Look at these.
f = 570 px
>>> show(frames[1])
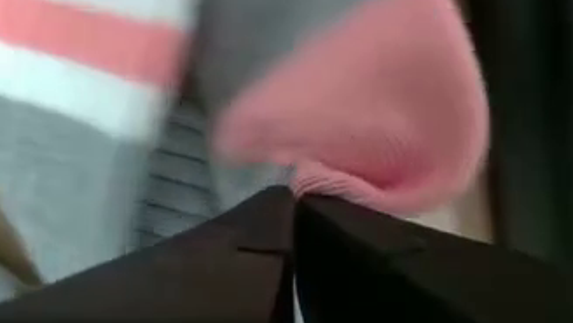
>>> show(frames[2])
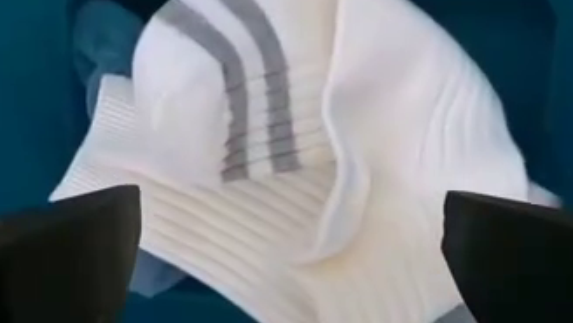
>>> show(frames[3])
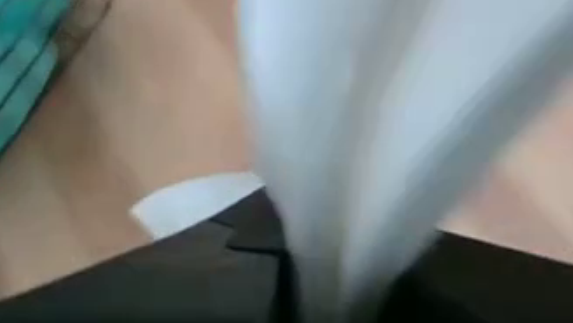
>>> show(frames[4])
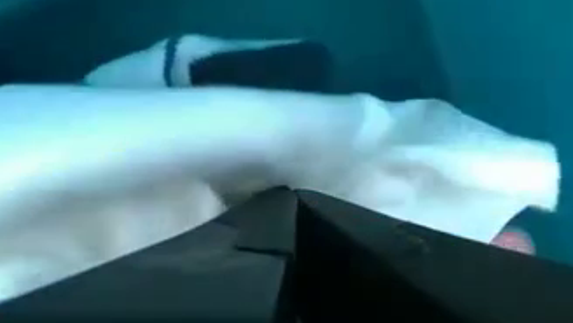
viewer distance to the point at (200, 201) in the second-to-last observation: 32.5 cm.
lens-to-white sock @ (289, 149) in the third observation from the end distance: 21.1 cm.
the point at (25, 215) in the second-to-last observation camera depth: 33.4 cm.
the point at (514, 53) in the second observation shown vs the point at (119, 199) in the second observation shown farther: The point at (514, 53) in the second observation shown.
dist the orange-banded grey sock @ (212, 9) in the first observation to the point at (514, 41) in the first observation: 7.1 cm.
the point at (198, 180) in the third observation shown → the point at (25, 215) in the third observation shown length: 10.8 cm.
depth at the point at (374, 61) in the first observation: 12.0 cm.
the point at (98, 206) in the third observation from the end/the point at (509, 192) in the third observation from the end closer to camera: The point at (98, 206) in the third observation from the end.
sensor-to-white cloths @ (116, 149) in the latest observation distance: 10.3 cm.
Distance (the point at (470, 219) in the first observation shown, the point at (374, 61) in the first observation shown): 5.6 cm.
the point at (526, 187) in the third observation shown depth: 31.1 cm.
